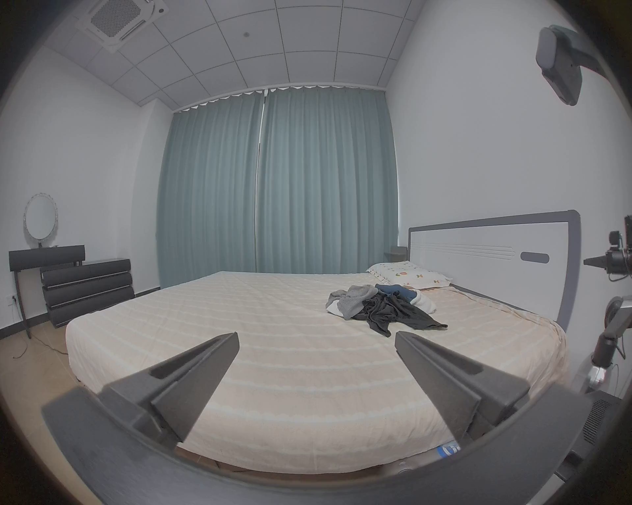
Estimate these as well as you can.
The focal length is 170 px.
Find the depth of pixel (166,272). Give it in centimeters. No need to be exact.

200 centimeters

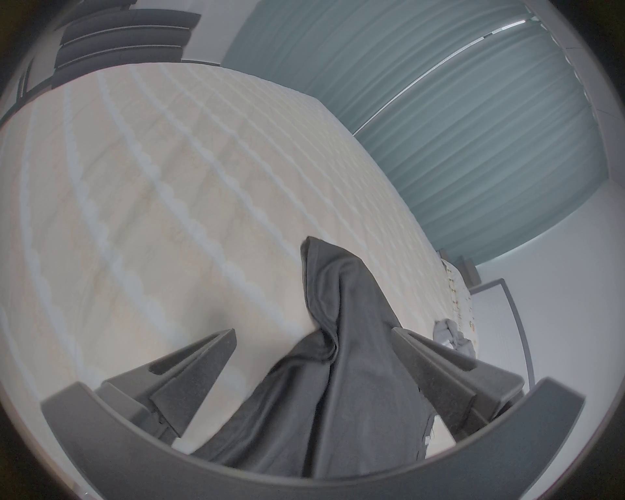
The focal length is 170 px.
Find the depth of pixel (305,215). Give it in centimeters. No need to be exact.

26 centimeters

